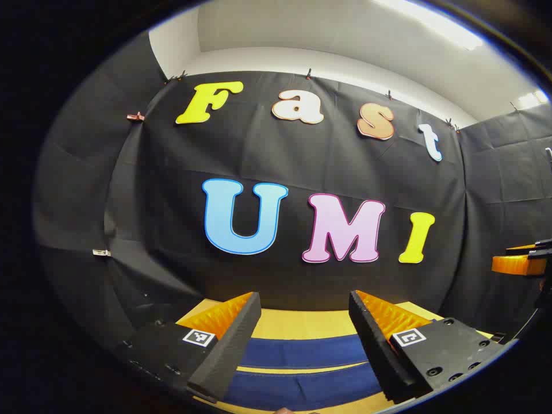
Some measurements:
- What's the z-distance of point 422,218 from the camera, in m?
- Roughly 0.687 metres.
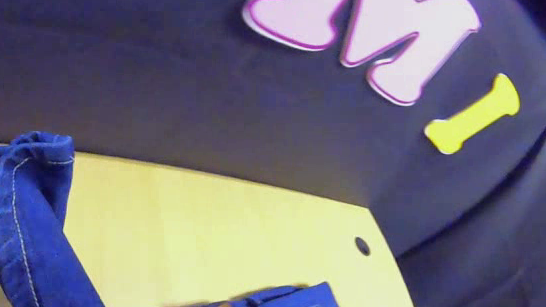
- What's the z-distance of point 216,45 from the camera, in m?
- Roughly 0.331 metres.
